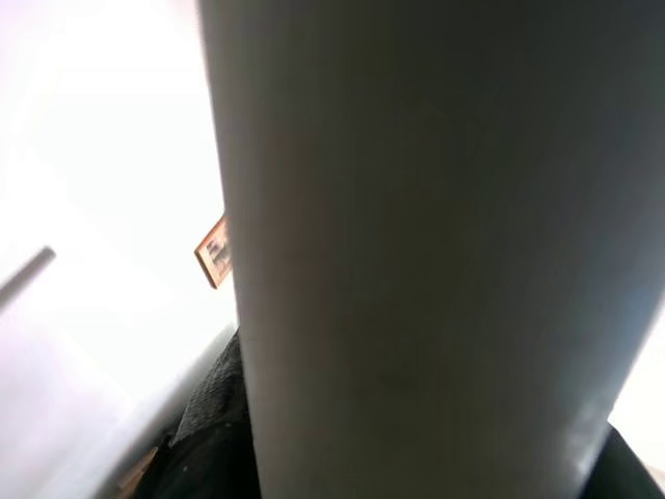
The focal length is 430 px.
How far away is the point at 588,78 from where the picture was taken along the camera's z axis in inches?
1.82

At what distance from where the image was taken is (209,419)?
6.3cm

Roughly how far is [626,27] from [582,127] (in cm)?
1.1

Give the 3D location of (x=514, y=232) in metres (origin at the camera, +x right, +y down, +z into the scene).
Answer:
(0.020, -0.002, 0.049)

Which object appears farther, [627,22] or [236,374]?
[236,374]

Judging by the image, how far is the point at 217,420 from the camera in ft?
0.205

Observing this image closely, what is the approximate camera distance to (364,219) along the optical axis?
51 millimetres

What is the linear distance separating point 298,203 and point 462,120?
0.070 ft

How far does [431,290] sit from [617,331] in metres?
0.026

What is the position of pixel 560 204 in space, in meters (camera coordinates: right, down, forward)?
(0.025, -0.005, 0.049)

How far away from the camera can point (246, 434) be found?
6.2cm

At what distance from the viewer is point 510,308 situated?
52 millimetres

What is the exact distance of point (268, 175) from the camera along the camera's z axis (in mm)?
54

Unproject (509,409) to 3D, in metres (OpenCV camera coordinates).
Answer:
(0.024, 0.022, 0.058)

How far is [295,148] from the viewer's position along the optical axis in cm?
5.1

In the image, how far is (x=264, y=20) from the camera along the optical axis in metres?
0.050

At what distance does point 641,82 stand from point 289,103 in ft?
0.127

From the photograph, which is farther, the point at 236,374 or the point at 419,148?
the point at 236,374

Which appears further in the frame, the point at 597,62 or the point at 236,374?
the point at 236,374

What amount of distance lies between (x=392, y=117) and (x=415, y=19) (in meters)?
0.011
